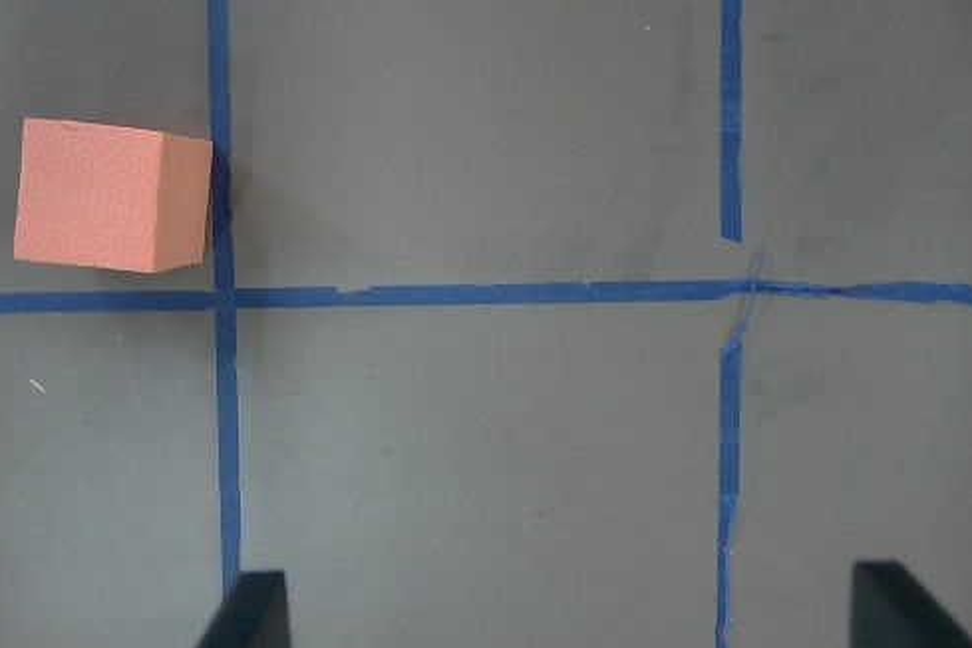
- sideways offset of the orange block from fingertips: 6.6 inches to the left
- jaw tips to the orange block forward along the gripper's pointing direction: 8.6 inches
